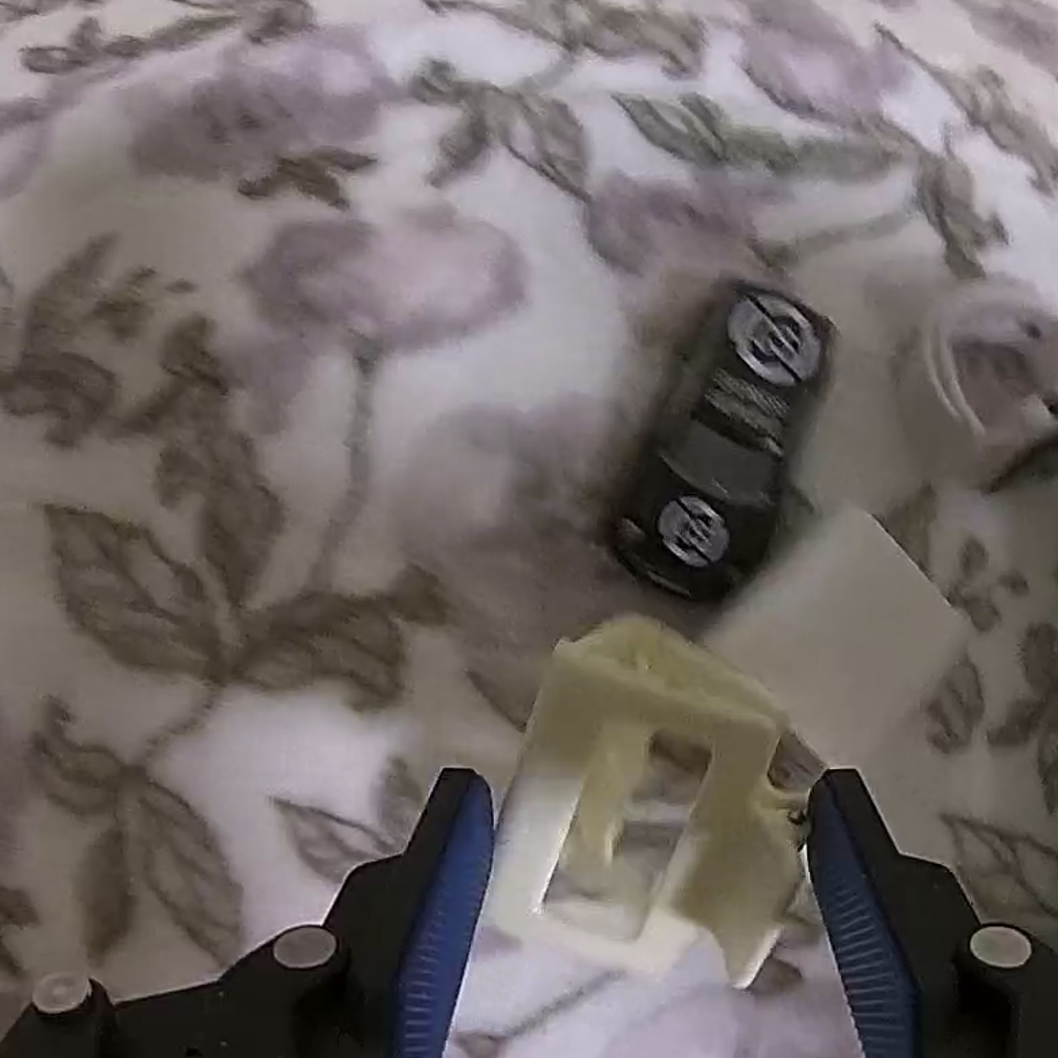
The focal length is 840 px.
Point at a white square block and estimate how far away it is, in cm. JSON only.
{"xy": [844, 624], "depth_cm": 15.1}
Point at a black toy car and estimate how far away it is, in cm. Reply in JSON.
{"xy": [729, 448], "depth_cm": 16.0}
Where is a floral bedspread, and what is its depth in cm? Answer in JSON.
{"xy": [105, 326], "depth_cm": 16.2}
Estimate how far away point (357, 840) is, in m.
0.15
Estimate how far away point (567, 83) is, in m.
0.20
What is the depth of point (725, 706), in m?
0.12
